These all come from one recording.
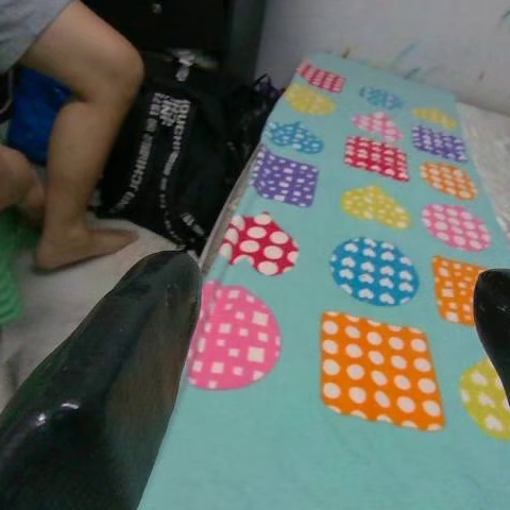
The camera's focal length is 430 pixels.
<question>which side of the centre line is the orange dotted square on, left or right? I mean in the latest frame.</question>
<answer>right</answer>
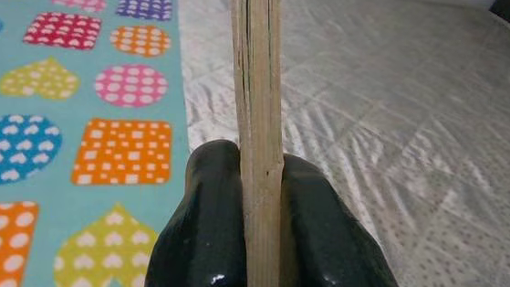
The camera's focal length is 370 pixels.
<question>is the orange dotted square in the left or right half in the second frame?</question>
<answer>left</answer>
